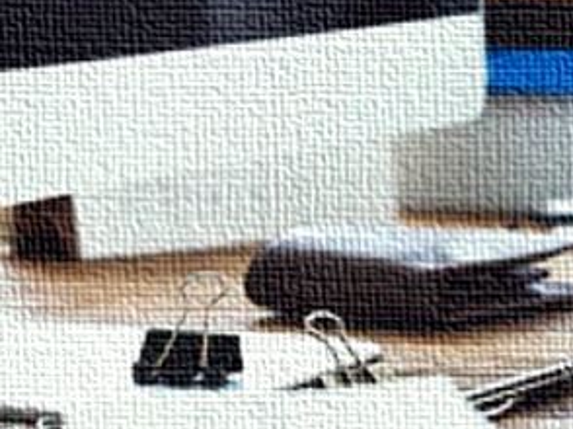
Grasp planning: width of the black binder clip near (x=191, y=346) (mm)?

35 mm

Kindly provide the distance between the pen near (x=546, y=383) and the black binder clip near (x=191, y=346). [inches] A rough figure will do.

5 in

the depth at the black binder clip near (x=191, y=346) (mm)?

1247 mm

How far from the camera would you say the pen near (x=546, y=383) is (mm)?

1246 mm

